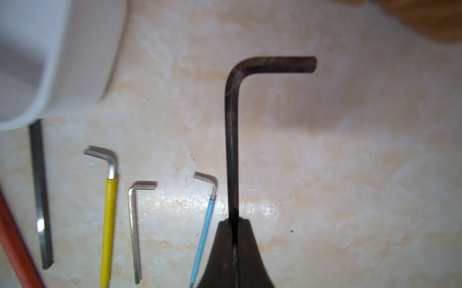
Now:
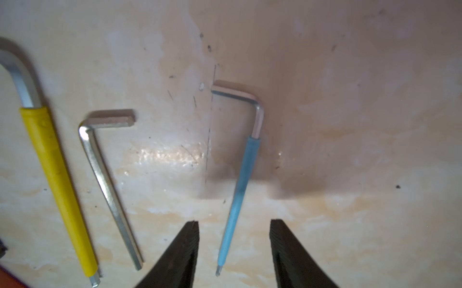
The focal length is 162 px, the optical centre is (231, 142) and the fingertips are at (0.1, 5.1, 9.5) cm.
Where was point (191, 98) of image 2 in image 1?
[184, 178]
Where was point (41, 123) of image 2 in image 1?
[112, 186]
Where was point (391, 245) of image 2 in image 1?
[301, 274]
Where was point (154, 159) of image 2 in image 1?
[162, 206]
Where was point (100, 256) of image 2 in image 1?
[113, 272]
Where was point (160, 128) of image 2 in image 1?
[167, 191]
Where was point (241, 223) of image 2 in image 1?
[206, 251]
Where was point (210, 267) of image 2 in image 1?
[185, 286]
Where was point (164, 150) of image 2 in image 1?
[168, 202]
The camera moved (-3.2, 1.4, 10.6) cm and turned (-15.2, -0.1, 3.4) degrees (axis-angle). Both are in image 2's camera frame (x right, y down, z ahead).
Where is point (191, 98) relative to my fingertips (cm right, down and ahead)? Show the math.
Same point in image 1: (184, 178)
Lens distortion: small, but non-square pixels can throw off triangulation
Depth ≈ 8.6 cm
Right of the camera = (x − centre x) × depth / focal length = (191 − 231) × 8.6 / 162 = -2.1 cm
Down from the camera = (y − centre y) × depth / focal length = (98 − 142) × 8.6 / 162 = -2.3 cm
Offset = (right, down, depth) − fingertips = (-2.1, -2.3, 8.6) − (0.1, 5.1, 9.5) = (-2.2, -7.4, -0.9) cm
Between the fingers? no
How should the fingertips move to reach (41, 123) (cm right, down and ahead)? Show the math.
Same point in image 1: (112, 186)
Lens distortion: small
With the camera's turn undone = (112, 186) rotated by (15.2, 0.1, -3.4) degrees = (119, 149)
Parallax in x = 119 − 41 = 78 px
Pixels from centre = 119 − 231 = -112 px
Depth = (focal length × move right − pixels from centre × move ahead) / parallax = (162 × (-3.2) − (-112) × 10.6) / 78 = (-518.4 − (-1187.2)) / 78 = 668.8 / 78 = 8.6 cm
Right of the camera = (x − centre x) × depth / focal length = (41 − 231) × 8.6 / 162 = -10.1 cm
Down from the camera = (y − centre y) × depth / focal length = (123 − 142) × 8.6 / 162 = -1.0 cm
Offset = (right, down, depth) − fingertips = (-10.1, -1.0, 8.6) − (0.1, 5.1, 9.5) = (-10.2, -6.1, -0.9) cm
Between the fingers? no
